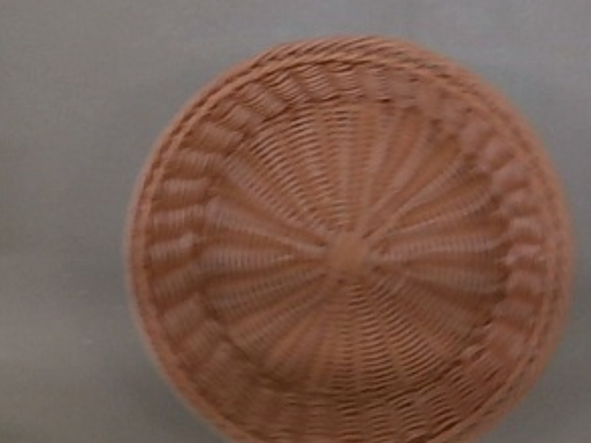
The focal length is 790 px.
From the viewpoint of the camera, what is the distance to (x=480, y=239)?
21.35 inches

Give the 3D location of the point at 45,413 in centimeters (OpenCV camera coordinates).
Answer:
(-19.0, 14.8, 61.7)

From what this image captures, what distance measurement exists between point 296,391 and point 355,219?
13.3cm

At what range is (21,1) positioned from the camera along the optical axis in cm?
58.2

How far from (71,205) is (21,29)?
13.0cm

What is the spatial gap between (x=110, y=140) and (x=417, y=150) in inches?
8.76

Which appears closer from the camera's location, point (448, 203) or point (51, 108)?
point (448, 203)

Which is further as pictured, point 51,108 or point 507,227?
point 51,108

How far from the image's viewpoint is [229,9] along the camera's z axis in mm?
561

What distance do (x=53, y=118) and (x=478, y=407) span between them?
14.42 inches

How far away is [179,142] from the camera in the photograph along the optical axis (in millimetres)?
521

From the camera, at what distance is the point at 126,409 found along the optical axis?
0.61 metres

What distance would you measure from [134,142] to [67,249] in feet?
0.31

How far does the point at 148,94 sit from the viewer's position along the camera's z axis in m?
0.58

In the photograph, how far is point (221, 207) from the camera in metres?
0.57

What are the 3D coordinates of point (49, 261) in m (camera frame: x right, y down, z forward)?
(-0.181, 0.031, 0.602)

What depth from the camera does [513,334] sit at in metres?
0.53

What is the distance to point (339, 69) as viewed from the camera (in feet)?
1.68

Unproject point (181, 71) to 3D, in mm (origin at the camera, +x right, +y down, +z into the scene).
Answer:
(-80, -106, 571)

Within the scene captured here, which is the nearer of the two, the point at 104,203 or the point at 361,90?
the point at 361,90

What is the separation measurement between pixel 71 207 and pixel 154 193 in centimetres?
9.7
